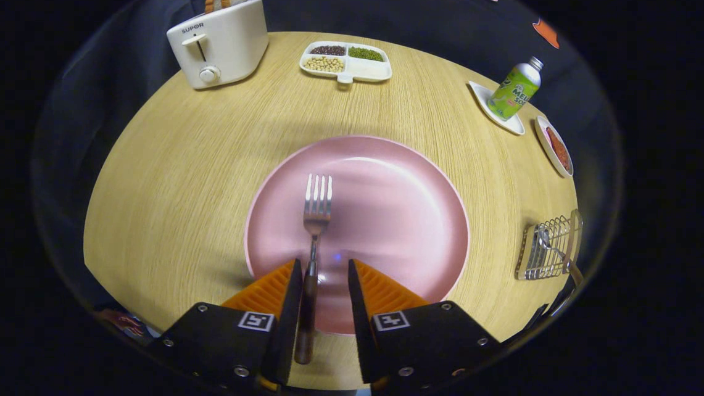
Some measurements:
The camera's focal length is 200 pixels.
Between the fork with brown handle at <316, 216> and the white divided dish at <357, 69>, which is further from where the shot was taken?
white divided dish
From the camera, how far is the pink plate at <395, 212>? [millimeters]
189
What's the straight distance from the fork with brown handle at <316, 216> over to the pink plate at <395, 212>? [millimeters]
77
